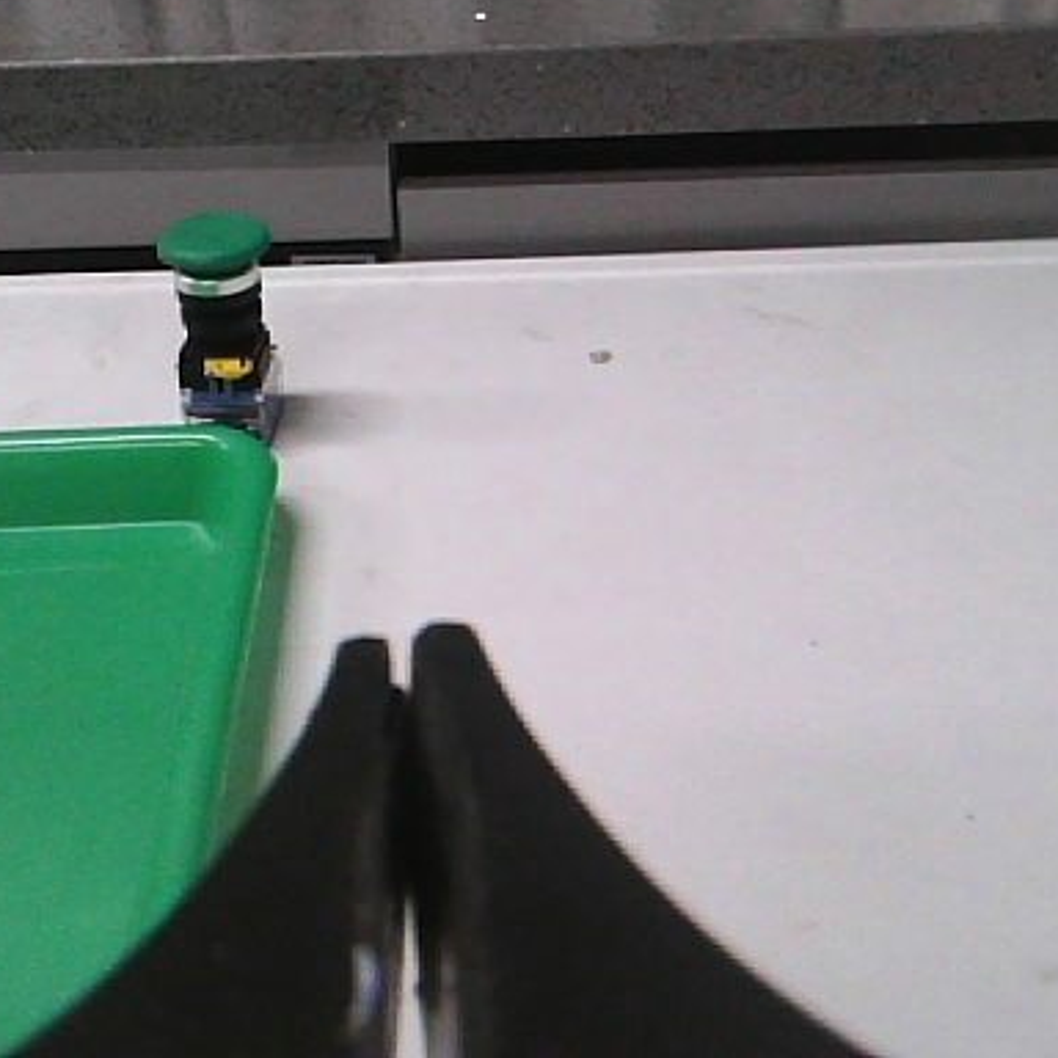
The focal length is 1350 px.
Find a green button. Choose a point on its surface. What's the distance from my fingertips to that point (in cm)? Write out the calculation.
Where the fingertips would meet: pixel (430, 737), depth ~ 11.7 cm
Green button: pixel (213, 243), depth ~ 45.0 cm
Ahead = object depth - fingertip depth = 45.0 - 11.7 = 33.3 cm
Right of the fingertips ~ -6.3 cm
Down from the fingertips ~ -7.2 cm
Straight-line distance = sqrt(ahead**2 + right**2 + down**2) = sqrt(33.3**2 + (-6.3)**2 + (-7.2)**2) = 34.6 cm
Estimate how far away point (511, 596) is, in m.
0.40
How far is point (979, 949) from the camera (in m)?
0.29
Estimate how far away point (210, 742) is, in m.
0.32
